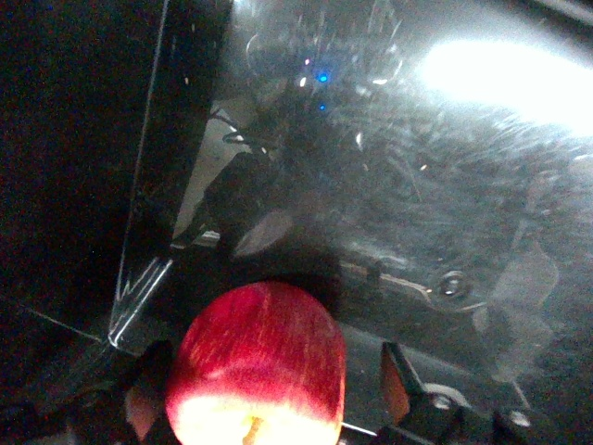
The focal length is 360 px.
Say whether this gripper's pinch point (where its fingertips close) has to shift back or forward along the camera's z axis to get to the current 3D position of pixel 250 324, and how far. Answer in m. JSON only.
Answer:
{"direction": "back", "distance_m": 0.036}

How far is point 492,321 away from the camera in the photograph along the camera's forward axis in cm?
16.9

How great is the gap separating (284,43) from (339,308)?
118 mm

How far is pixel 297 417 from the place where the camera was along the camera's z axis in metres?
0.114

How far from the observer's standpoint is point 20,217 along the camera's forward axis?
9.9cm

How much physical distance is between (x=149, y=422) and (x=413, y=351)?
12.5 centimetres

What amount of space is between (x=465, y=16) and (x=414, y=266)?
98mm

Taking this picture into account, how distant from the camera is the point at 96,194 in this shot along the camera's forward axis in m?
0.132

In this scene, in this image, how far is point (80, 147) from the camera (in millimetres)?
113

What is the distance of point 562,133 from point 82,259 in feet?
0.619

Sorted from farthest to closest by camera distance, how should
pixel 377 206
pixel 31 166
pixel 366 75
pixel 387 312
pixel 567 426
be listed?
pixel 567 426, pixel 387 312, pixel 377 206, pixel 366 75, pixel 31 166

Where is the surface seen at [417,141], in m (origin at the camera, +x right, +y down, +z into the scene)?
(0.045, -0.033, 0.137)

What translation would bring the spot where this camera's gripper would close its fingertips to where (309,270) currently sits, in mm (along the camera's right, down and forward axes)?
(15, -42, 3)

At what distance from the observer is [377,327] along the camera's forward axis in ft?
0.584

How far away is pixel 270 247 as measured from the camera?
0.164m

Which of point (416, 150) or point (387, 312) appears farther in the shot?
point (387, 312)

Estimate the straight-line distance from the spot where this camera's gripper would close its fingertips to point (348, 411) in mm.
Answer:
72

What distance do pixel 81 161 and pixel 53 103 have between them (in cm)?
2.4

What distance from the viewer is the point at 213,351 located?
0.399ft

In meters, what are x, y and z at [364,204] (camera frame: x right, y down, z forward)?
(0.027, -0.009, 0.151)

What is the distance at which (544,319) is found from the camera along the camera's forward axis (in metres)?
0.166

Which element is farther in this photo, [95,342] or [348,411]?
[348,411]

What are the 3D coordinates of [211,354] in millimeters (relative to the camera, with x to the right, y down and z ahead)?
(-30, 43, 121)

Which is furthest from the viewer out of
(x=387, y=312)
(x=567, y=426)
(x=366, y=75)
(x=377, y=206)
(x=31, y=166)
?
(x=567, y=426)

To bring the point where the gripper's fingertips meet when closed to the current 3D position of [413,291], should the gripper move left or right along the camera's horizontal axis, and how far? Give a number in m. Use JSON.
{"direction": "right", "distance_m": 0.063}

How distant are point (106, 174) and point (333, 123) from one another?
87 millimetres

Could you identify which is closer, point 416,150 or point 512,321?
point 416,150
